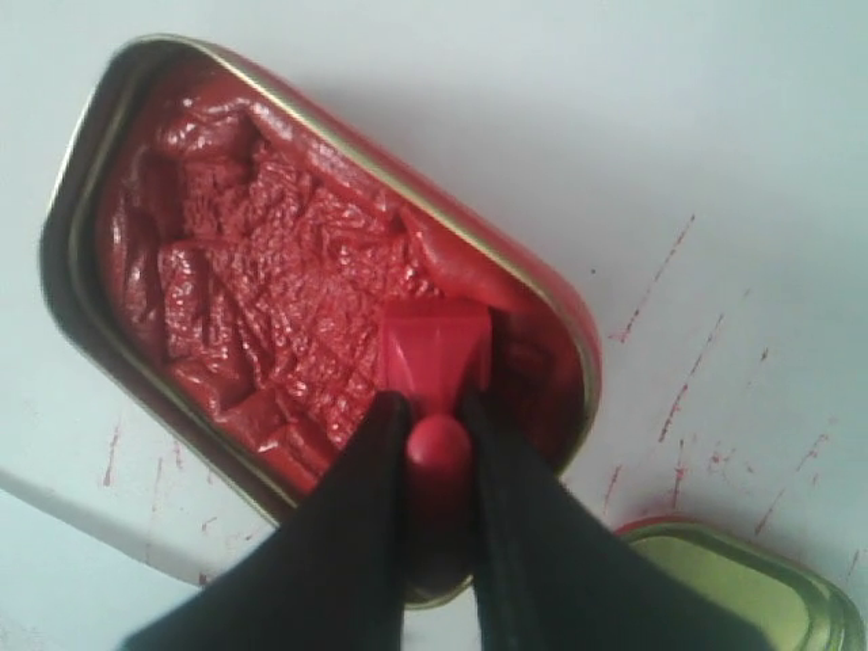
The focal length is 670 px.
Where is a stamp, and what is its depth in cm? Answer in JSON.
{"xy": [436, 350], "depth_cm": 11.3}
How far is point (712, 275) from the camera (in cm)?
18.1
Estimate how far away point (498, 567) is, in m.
0.070
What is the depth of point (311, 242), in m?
0.143
